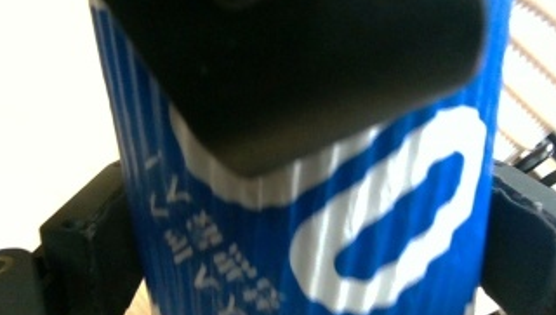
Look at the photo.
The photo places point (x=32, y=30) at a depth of 20.0cm.
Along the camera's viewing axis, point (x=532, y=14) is 17.2cm out.
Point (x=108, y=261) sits 8.0cm from the camera.
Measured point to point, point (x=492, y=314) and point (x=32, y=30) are 35.9cm apart.
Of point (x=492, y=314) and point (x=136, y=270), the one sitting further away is point (x=492, y=314).
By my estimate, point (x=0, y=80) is 16.5cm from the camera.
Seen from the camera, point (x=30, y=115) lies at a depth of 16.3cm.
